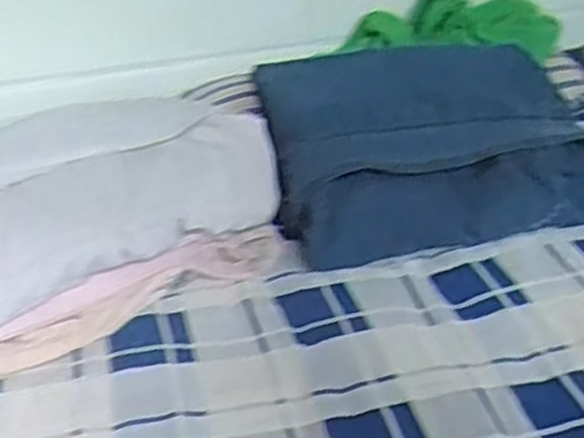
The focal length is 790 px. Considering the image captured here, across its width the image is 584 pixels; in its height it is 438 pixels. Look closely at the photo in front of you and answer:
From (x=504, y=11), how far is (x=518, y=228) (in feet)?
1.320

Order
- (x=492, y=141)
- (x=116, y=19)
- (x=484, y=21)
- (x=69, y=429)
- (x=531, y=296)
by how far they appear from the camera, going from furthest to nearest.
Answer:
1. (x=116, y=19)
2. (x=484, y=21)
3. (x=492, y=141)
4. (x=531, y=296)
5. (x=69, y=429)

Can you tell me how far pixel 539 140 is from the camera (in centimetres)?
78.8

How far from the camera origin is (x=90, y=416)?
1.869 feet

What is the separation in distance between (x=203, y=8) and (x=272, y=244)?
0.684m

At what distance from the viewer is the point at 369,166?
0.743 meters

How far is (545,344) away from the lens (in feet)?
2.130

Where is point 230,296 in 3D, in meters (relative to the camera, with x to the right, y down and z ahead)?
(-0.056, 0.069, 0.708)

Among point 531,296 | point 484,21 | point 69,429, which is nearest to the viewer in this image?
point 69,429

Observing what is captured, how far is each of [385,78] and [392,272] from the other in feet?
0.730

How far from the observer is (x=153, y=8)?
132.9cm

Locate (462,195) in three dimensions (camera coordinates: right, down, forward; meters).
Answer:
(0.167, -0.023, 0.774)

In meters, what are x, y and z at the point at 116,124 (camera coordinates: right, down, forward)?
(-0.158, -0.085, 0.712)

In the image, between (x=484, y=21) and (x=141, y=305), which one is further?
(x=484, y=21)

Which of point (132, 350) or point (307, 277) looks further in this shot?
point (307, 277)

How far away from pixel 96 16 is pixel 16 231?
784 millimetres

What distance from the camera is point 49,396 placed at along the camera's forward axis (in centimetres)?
58.5

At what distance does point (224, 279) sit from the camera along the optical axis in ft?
2.386

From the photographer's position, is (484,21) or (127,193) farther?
(484,21)

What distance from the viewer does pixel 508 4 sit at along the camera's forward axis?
41.81 inches

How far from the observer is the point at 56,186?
67.1 centimetres

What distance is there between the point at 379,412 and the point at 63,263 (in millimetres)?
276

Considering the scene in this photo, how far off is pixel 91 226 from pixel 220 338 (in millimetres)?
143
